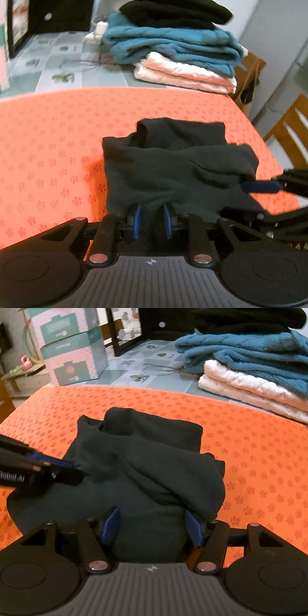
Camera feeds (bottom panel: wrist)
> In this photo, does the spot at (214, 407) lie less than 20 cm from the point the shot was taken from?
Nope
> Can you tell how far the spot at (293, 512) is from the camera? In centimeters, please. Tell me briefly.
The depth of the spot at (293, 512) is 18.2 cm.
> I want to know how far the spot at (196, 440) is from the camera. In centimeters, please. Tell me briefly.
Along the camera's viewing axis, the spot at (196, 440) is 17.1 cm out.
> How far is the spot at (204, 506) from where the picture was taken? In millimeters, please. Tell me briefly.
From where the picture was taken, the spot at (204, 506) is about 130 mm away.
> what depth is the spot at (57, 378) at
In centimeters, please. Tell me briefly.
The distance from the camera to the spot at (57, 378) is 47.2 cm.
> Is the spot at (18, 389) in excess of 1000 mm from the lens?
Yep
